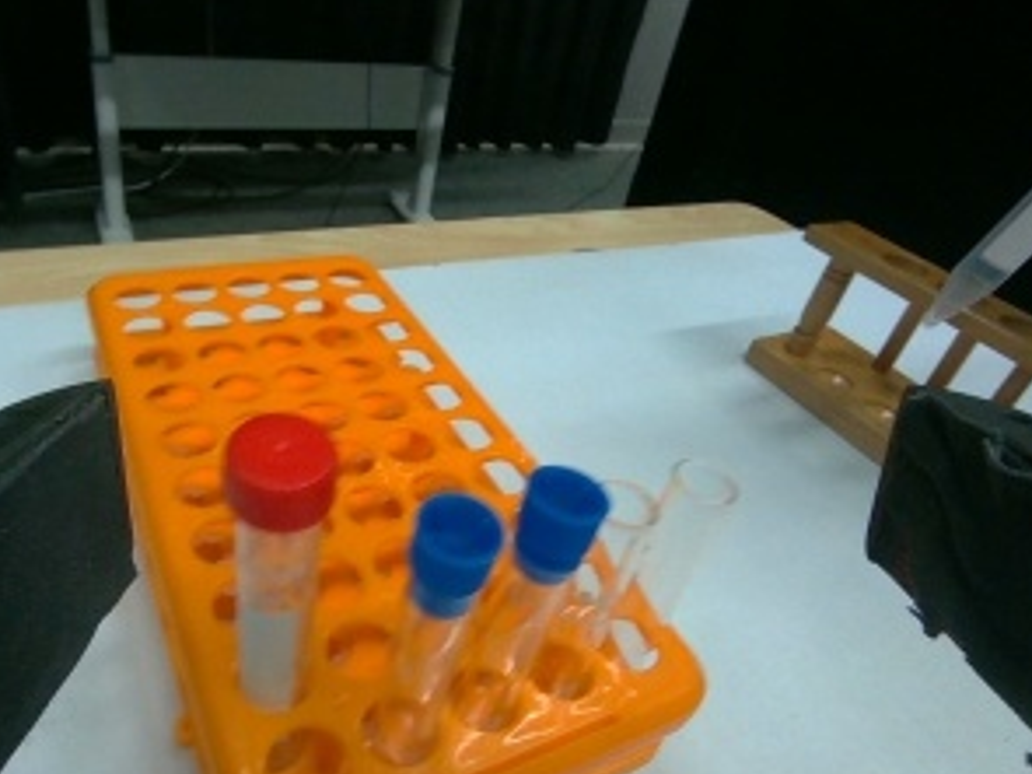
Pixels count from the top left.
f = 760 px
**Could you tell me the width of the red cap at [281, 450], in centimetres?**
1.9

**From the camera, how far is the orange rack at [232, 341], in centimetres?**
28.8

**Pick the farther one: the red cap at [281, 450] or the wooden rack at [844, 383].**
wooden rack

